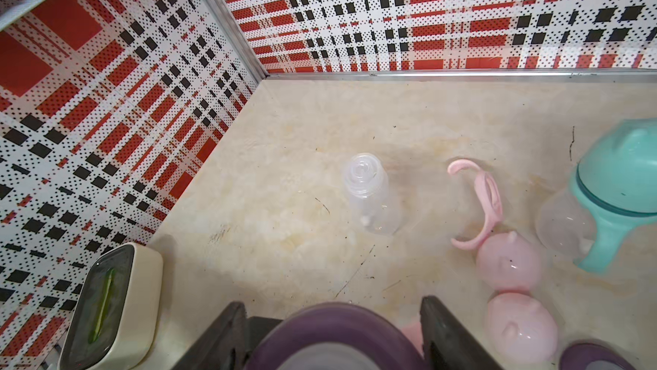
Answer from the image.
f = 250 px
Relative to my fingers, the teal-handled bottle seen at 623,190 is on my right.
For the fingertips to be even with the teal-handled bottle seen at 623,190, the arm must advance 4.9in.
